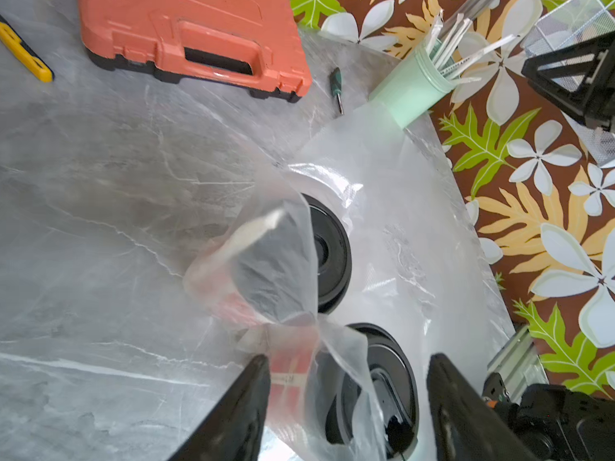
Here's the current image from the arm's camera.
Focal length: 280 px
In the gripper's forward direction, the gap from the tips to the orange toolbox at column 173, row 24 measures 0.319 m.
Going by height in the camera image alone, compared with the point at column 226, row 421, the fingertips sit higher.
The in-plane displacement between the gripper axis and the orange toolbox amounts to 0.204 m to the left and 0.126 m up.
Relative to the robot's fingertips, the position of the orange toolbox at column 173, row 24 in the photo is higher.
